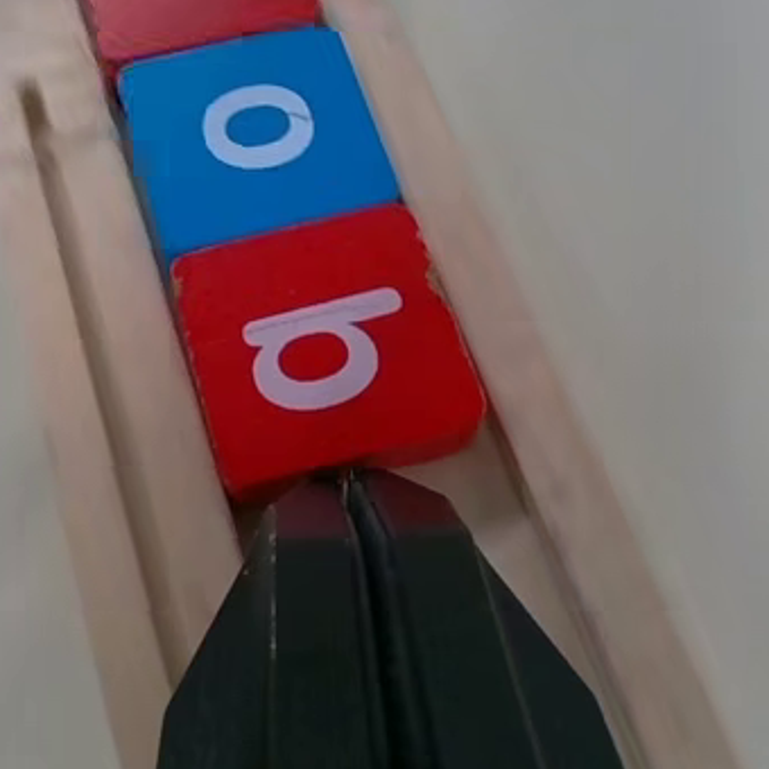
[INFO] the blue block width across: 3 cm
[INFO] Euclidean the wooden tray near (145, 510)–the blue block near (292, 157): 5 cm
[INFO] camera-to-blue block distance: 11 cm
